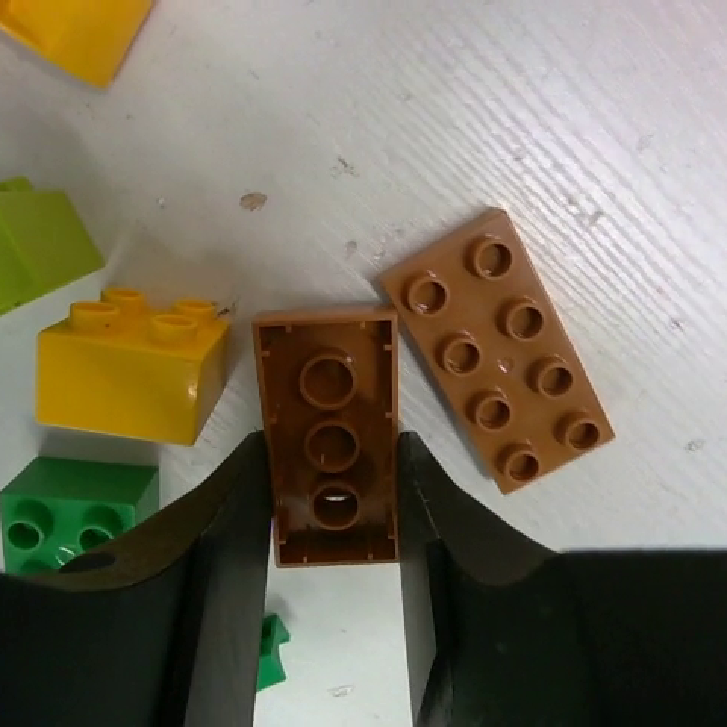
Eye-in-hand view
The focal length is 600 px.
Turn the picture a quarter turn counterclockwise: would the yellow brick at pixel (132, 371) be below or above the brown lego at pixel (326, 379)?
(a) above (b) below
b
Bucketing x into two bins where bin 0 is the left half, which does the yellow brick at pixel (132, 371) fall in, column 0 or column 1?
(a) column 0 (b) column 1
a
